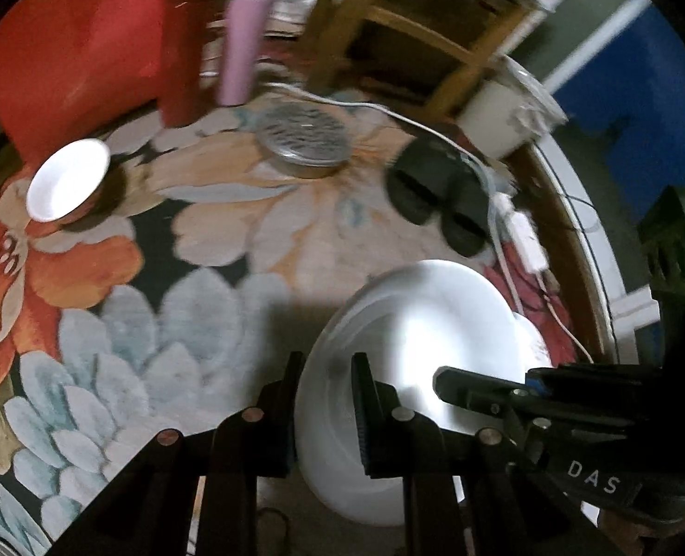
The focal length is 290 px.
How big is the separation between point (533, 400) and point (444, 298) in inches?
2.52

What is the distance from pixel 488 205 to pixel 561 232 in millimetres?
333

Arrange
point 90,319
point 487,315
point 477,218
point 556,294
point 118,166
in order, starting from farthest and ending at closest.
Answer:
point 556,294, point 477,218, point 118,166, point 90,319, point 487,315

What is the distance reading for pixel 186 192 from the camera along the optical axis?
0.288m

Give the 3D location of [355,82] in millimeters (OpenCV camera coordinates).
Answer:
(33, -438, 528)

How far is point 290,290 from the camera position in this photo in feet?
0.967

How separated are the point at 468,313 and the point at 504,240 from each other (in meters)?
0.476

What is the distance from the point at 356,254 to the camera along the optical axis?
1.137 feet

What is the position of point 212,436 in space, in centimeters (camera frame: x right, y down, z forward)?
(-3.8, 4.6, 6.7)

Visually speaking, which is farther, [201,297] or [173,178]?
[173,178]

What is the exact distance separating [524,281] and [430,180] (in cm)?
29.3

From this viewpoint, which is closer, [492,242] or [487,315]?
[487,315]

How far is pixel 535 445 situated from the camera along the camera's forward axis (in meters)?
0.062

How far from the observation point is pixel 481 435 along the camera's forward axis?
0.213ft

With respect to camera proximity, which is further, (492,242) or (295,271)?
(492,242)

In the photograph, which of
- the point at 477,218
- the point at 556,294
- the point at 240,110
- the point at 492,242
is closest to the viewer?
the point at 240,110

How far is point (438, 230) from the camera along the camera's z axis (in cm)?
42.7

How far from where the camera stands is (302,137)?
34.1cm

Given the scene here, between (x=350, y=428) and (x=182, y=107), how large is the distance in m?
0.414

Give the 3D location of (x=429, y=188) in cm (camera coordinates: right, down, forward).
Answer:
(12.7, -13.1, 39.2)

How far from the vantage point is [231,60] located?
287mm

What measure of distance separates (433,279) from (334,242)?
8.89 inches

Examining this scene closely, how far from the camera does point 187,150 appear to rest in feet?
1.013
